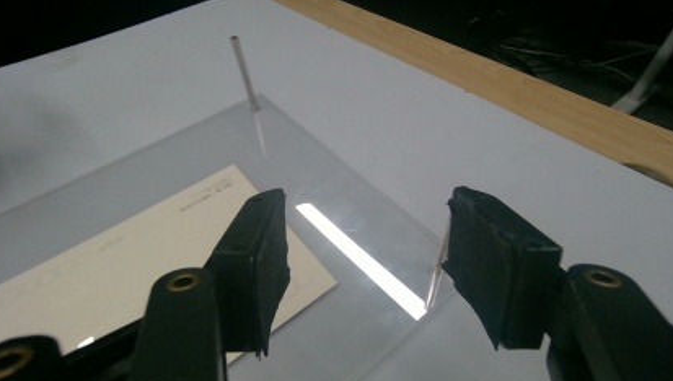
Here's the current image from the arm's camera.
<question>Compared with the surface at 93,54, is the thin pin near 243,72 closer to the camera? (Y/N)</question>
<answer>Y</answer>
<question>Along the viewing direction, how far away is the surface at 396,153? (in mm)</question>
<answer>279 mm</answer>
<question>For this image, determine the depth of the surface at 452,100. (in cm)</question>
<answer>32.3 cm</answer>
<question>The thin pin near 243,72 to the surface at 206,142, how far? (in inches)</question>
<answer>2.7 in</answer>
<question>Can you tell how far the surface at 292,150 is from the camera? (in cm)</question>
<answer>28.7 cm</answer>
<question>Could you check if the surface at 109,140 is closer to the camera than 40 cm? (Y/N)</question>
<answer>Y</answer>
